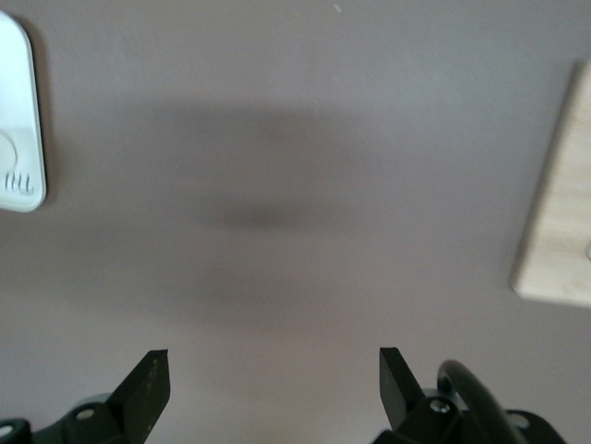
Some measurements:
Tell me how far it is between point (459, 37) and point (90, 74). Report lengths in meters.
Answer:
Approximately 0.385 meters.
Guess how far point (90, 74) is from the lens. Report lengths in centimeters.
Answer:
I'd estimate 39.1 centimeters.
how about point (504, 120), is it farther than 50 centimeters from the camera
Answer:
nope
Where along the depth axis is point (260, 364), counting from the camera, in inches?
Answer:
Depth: 19.0 inches.
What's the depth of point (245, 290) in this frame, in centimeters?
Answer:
It's roughly 44.9 centimeters from the lens.
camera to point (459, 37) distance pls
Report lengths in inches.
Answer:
Point (459, 37) sits about 13.1 inches away.
